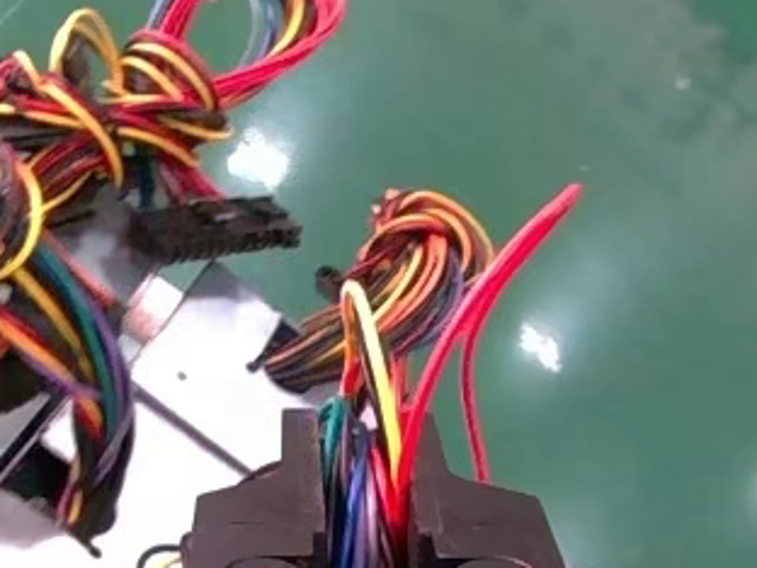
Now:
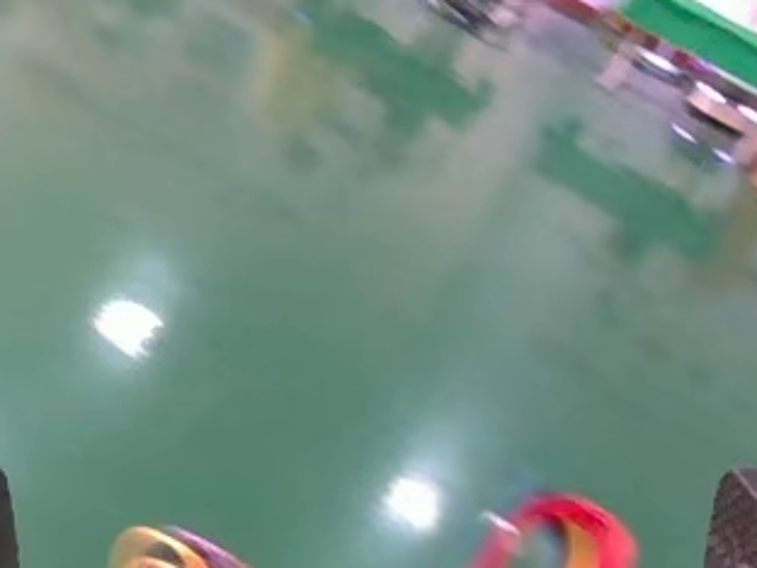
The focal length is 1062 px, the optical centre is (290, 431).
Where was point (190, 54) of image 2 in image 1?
out of view
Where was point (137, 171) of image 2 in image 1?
out of view
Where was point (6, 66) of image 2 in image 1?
out of view
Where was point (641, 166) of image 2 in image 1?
out of view
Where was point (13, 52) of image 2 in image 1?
out of view
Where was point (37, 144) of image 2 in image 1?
out of view
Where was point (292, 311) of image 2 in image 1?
out of view
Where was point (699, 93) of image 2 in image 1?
out of view
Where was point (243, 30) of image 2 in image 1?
out of view
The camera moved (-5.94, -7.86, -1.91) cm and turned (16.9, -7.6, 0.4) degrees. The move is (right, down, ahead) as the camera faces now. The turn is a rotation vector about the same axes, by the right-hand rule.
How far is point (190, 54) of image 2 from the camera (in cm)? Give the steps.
Same point in image 1: out of view, so can't triangulate
Depth ≈ 309.9 cm
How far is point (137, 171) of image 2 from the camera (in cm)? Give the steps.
Same point in image 1: out of view, so can't triangulate
Depth ≈ 249.1 cm
